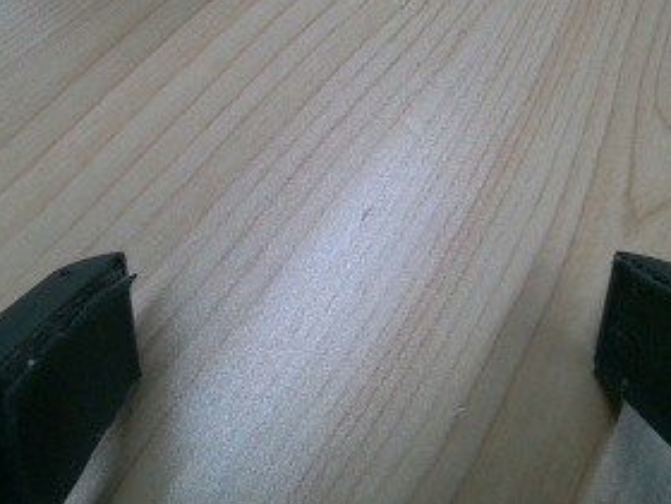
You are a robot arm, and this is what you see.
Q1. Of the two, pixel (528, 46) and pixel (89, 392), which one is farther back?
(1) pixel (528, 46)
(2) pixel (89, 392)
A1. (1) pixel (528, 46)

Q2. Of the two, pixel (504, 222) and pixel (581, 483), which one is farther back?
(1) pixel (581, 483)
(2) pixel (504, 222)
A2. (2) pixel (504, 222)

Q3. I'd like to know the distance between pixel (281, 322) and pixel (581, 483).
(1) 62 mm
(2) 29 mm
A3. (1) 62 mm

